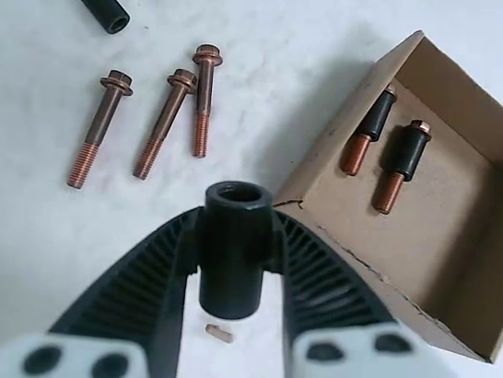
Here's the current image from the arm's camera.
The held sleeve: how long? Answer: about 0.042 meters
